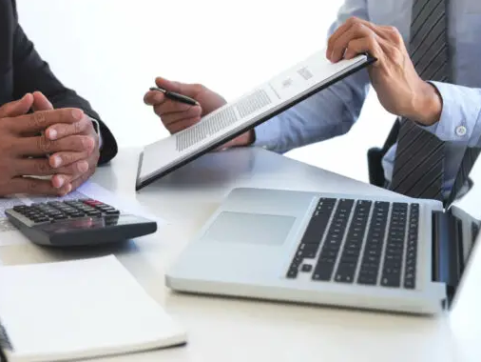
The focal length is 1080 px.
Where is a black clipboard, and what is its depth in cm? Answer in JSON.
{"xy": [244, 128], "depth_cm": 110.4}
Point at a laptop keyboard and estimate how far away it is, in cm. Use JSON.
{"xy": [360, 243], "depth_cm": 90.1}
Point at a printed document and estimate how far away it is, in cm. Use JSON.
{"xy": [242, 113], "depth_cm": 117.3}
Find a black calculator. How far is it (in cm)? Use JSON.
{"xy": [77, 222], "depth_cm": 96.8}
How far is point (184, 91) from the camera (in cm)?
144.4
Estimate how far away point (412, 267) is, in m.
0.85
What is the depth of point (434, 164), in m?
1.39
